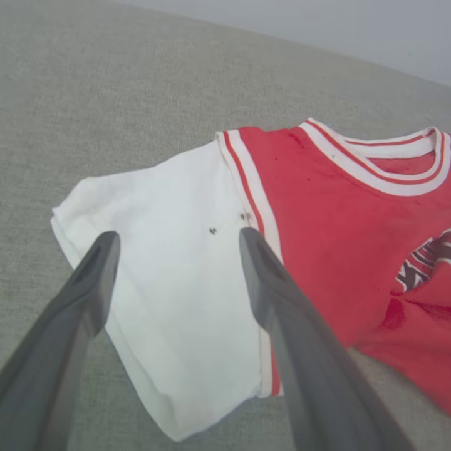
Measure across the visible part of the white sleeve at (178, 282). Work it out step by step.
True size ≈ 14.4 cm
Opposite edges: (129, 173), (235, 406)
Size in pixels = √((235 - 129)² + (406 - 173)²) = 256 px
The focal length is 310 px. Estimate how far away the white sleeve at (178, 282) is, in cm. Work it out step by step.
Distance from the camera = focal length · true size / size in pixels = 310 · 14.4 / 256 = 17.4 cm
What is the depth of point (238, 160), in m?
0.211
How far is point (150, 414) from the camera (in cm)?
14.2
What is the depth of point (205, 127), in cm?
23.6
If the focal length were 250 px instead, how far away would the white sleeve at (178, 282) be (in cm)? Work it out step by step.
Distance from the camera = focal length · true size / size in pixels = 250 · 14.4 / 256 = 14.1 cm
